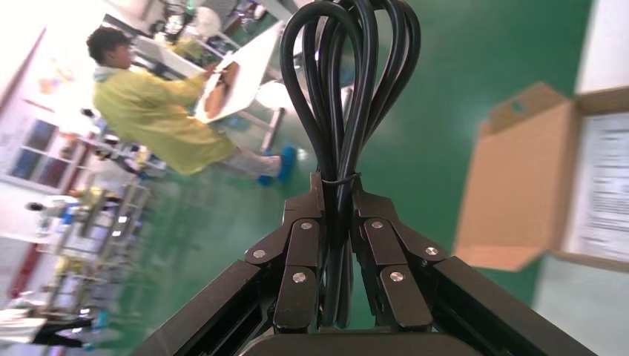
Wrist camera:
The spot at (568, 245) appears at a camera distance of 45.9cm.
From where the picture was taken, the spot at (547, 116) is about 51.0cm away.
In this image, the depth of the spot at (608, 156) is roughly 44.9cm.
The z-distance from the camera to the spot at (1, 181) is 443.7cm.
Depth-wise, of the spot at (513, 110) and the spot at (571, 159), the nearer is the spot at (571, 159).
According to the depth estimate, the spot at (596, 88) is 47.2cm from the camera.
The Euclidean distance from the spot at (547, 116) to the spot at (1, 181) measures 614.3cm.
